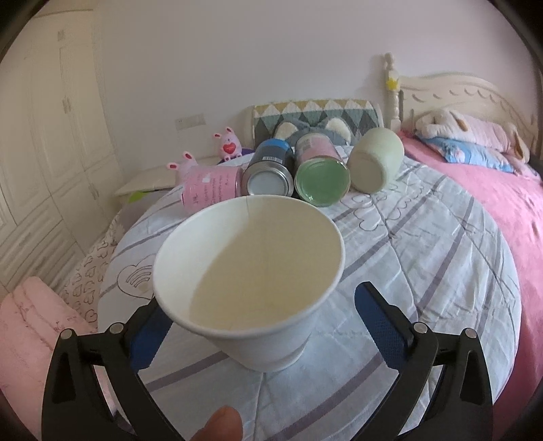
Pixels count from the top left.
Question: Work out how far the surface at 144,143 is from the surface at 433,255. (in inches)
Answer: 72.9 in

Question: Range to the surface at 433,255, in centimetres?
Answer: 14.6 cm

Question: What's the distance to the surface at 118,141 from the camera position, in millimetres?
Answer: 1436 mm

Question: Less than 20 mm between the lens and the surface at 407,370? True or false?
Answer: false

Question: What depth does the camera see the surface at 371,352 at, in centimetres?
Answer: 10.0 cm

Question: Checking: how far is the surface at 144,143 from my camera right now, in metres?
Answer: 1.414 m

